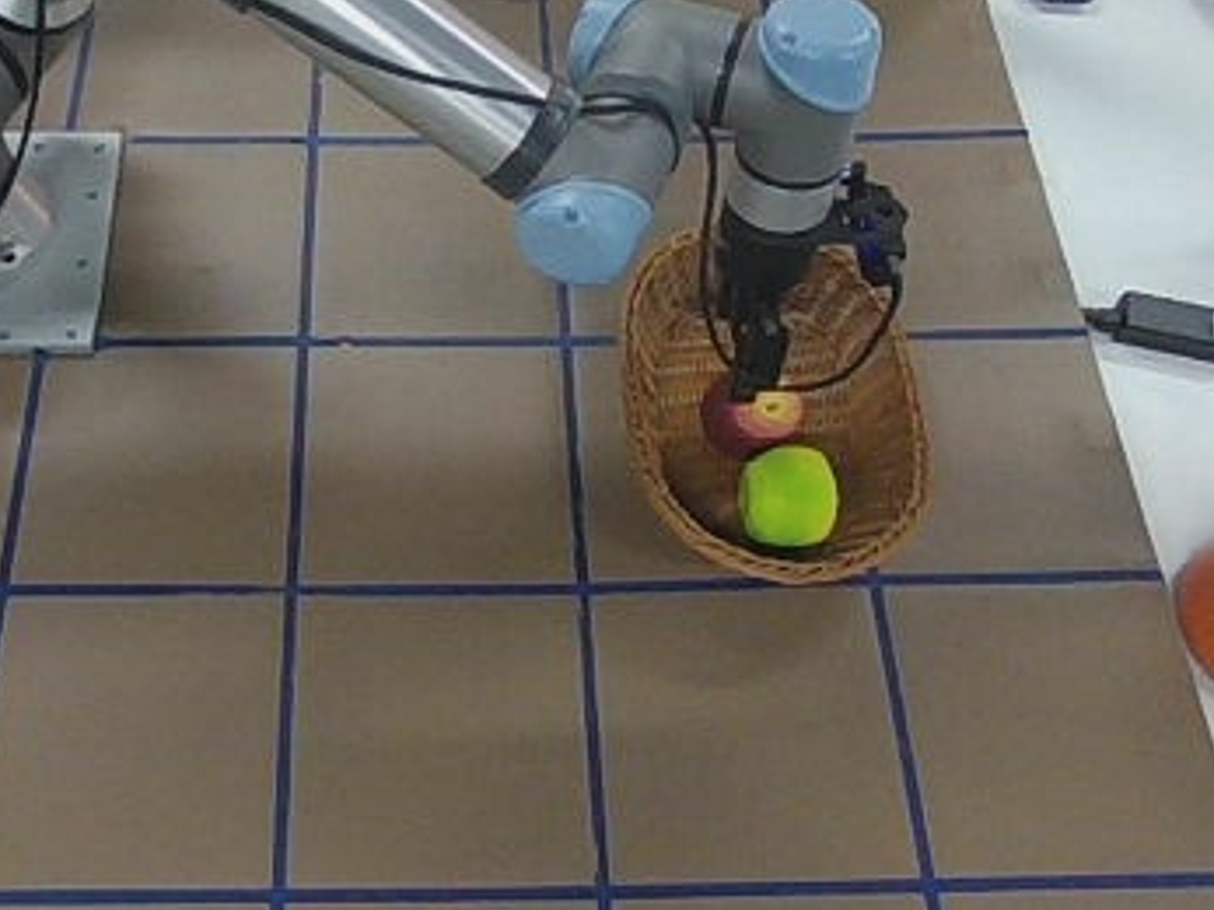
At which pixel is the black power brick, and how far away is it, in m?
(1138, 316), 1.264 m
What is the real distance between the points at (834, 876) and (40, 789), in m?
0.599
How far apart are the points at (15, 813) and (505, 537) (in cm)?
44.0
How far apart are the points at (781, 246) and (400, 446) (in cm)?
38.2
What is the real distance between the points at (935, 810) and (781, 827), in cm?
11.8
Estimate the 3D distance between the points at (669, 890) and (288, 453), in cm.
46.9
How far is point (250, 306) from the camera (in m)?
1.202
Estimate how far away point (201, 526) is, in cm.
109.2
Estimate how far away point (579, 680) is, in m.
1.025
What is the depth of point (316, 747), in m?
1.001
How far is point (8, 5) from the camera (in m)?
1.064
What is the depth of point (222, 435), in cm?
114.0
